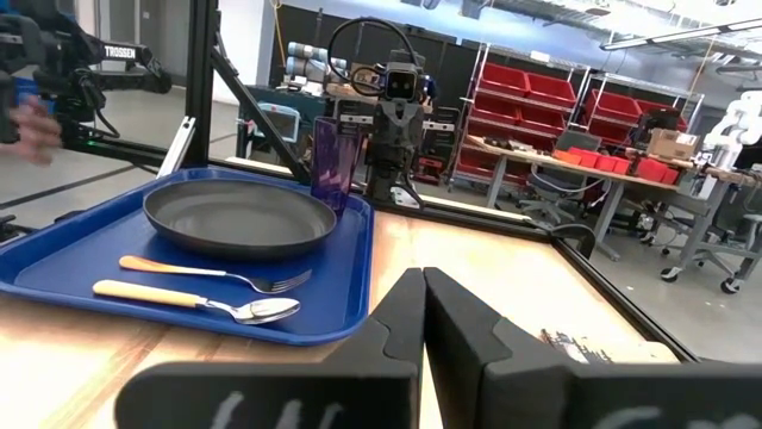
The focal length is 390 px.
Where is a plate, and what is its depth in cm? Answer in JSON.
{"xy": [239, 215], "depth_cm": 56.5}
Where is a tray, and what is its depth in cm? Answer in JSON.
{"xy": [347, 280], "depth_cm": 46.7}
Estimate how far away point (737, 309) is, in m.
2.83
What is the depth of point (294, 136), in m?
2.58
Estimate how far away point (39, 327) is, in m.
0.30
